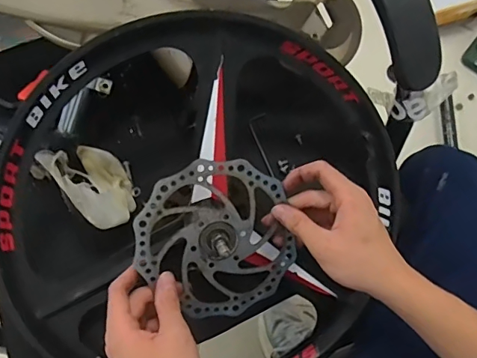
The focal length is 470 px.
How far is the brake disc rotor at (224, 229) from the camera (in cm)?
44.1
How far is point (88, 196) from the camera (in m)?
0.506
